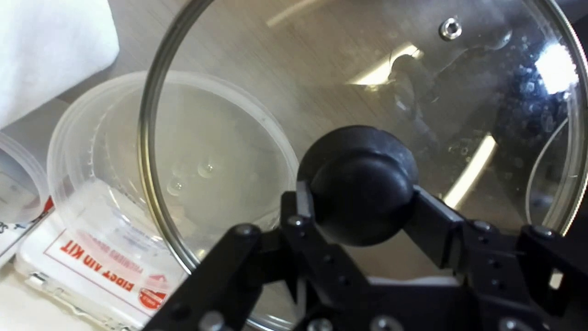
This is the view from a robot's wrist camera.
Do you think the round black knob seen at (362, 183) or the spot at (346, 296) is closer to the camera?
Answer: the spot at (346, 296)
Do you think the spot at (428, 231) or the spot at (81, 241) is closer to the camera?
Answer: the spot at (428, 231)
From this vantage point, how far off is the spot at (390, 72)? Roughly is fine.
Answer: roughly 13 inches
